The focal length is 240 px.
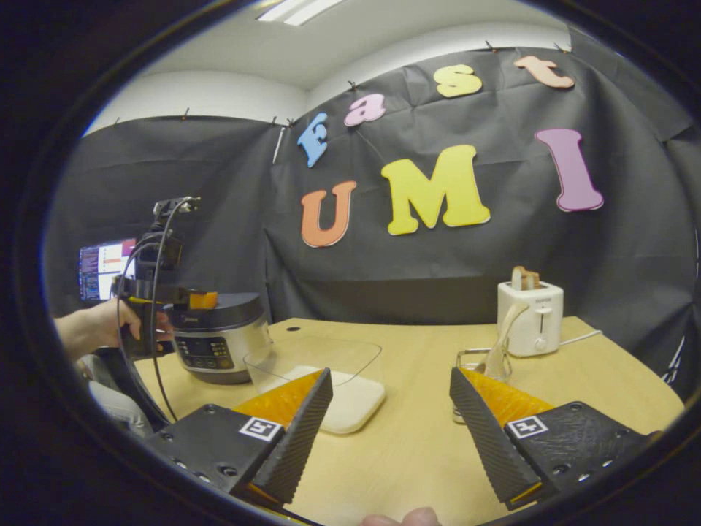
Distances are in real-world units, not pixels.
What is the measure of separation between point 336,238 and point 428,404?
838mm

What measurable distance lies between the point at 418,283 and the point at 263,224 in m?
1.012

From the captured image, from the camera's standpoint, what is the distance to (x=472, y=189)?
67.0 centimetres

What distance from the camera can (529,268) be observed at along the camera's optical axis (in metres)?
0.564

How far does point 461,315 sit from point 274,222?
3.615 ft

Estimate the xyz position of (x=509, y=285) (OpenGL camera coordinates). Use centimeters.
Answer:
(45.1, -6.3, -57.8)

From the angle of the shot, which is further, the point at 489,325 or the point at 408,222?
the point at 408,222

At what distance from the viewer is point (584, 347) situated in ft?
1.056

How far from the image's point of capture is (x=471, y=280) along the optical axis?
680 mm

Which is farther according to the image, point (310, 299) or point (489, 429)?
point (310, 299)

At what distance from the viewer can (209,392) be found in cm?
38.6

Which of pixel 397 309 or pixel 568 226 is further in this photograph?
pixel 397 309

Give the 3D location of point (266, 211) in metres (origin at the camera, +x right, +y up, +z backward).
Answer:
(-0.516, 0.359, -1.371)

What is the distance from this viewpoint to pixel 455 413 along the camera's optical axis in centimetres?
27.0

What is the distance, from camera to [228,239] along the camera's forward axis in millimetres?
1218

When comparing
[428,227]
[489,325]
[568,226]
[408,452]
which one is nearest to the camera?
[408,452]

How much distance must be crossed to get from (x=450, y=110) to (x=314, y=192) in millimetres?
760

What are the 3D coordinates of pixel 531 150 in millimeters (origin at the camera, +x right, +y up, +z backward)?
(544, 431, -522)

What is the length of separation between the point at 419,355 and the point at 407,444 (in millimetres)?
336

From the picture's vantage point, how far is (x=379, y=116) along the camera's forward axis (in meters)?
0.916

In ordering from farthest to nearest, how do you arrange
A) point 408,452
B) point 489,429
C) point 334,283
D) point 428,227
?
point 334,283
point 428,227
point 408,452
point 489,429

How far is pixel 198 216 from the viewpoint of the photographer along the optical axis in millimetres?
1102

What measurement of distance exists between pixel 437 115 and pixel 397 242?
611 mm
